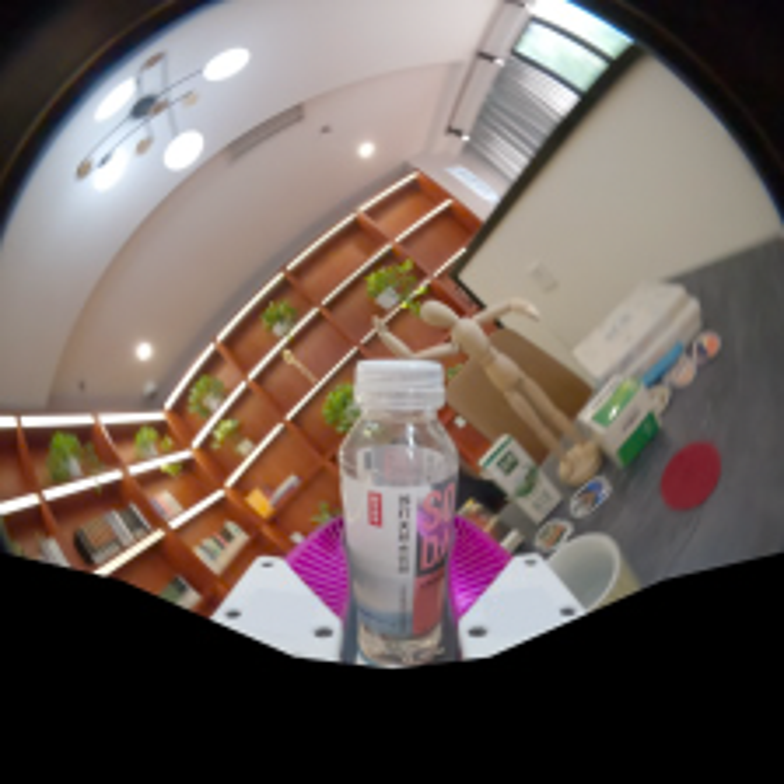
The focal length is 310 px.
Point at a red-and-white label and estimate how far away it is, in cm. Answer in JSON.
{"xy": [379, 526], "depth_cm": 9.8}
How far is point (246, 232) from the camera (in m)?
1.729
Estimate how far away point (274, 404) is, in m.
2.294
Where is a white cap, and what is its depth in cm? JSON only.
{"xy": [411, 376], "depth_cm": 10.0}
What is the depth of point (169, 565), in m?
1.256
